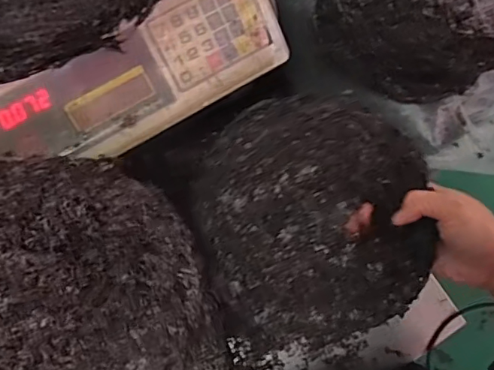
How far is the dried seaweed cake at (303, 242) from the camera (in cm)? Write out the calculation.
Edges: (314, 95), (314, 349)
True span ≈ 21.2 cm
Span in the image = 349 − 95 = 254 px
Focal length ≈ 510 px
Distance = focal length × true span ÷ span in the image = 510 × 21.2 ÷ 254 = 42.6 cm
